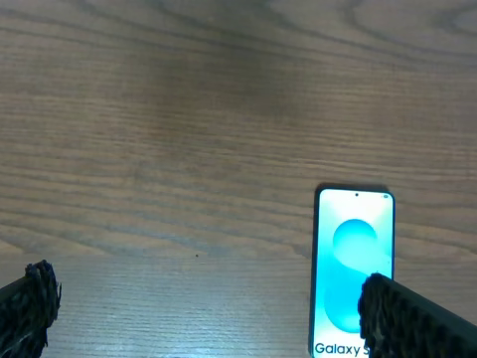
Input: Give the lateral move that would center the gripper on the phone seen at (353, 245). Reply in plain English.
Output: Centering the tool tip on the phone seen at (353, 245) calls for a sideways translation of 13 cm to the right.
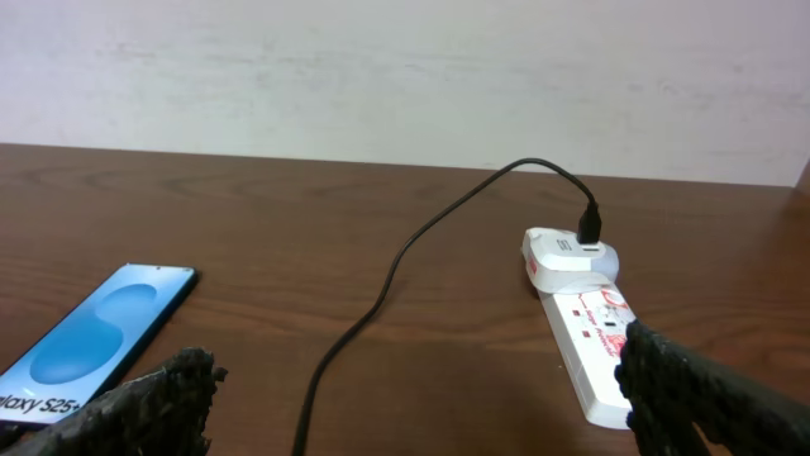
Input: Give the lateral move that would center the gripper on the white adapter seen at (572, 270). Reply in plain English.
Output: Centering the tool tip on the white adapter seen at (572, 270) calls for a sideways translation of 13 cm to the right.
